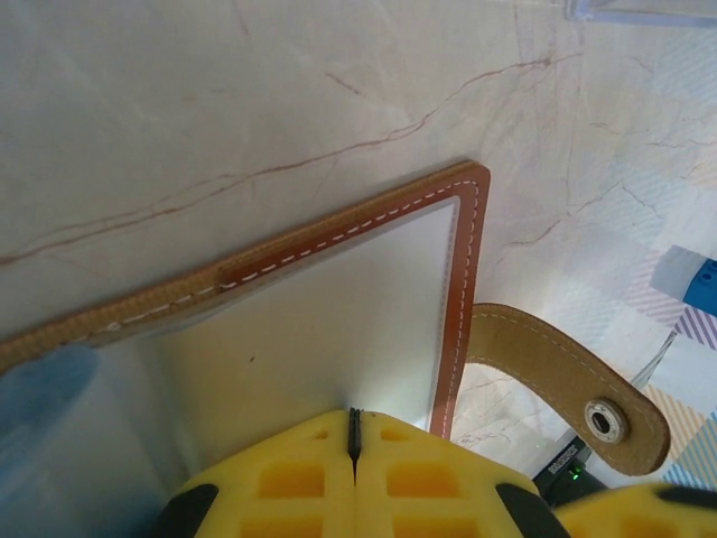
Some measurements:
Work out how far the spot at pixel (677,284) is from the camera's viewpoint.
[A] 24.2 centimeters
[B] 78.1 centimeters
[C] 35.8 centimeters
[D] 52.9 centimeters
[C]
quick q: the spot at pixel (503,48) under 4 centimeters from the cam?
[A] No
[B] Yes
[A]
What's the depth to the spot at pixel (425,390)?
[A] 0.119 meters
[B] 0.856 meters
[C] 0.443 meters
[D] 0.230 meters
[A]
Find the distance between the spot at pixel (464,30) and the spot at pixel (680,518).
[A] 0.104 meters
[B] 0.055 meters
[A]
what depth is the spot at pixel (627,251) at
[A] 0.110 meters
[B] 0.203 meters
[B]
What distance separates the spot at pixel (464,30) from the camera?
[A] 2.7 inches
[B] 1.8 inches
[A]
